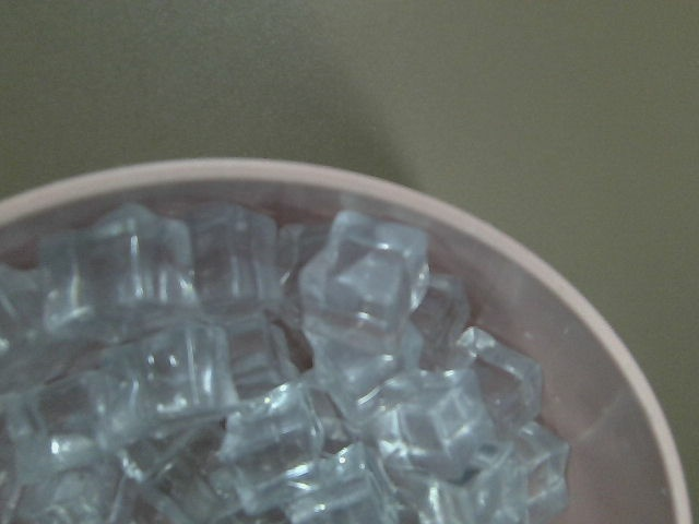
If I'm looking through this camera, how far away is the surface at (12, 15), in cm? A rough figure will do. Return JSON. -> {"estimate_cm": 16}
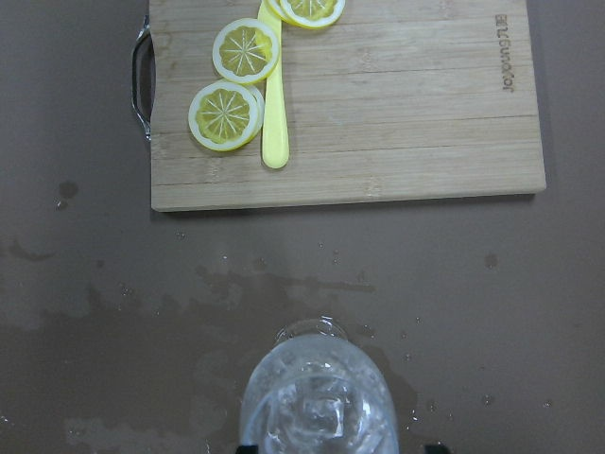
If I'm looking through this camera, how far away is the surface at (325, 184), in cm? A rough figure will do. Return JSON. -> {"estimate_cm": 37}
